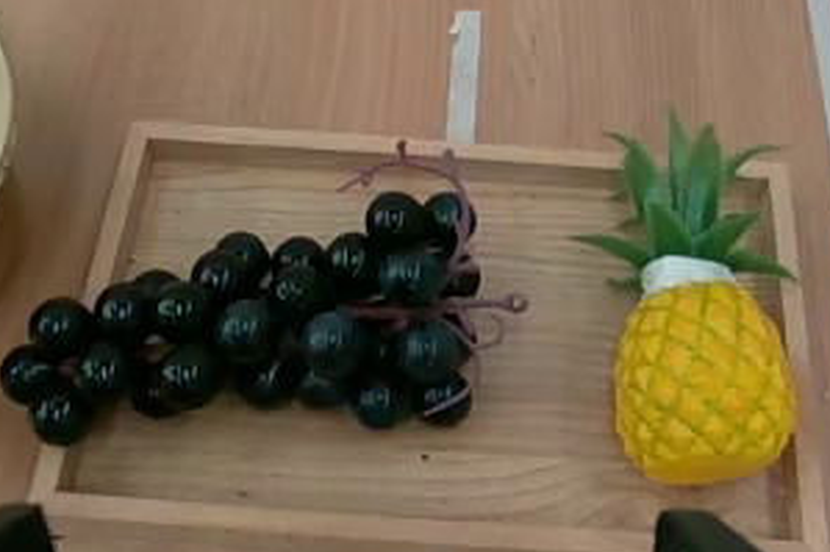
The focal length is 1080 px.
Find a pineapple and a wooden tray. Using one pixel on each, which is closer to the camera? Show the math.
Pineapple: pixel (706, 392), depth ≈ 33.1 cm
Wooden tray: pixel (534, 484), depth ≈ 37.4 cm
Depths: 33.1 < 37.4
Closer to the camera: pineapple
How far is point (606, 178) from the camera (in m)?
0.427
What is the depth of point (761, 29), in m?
0.490
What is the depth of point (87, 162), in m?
0.446
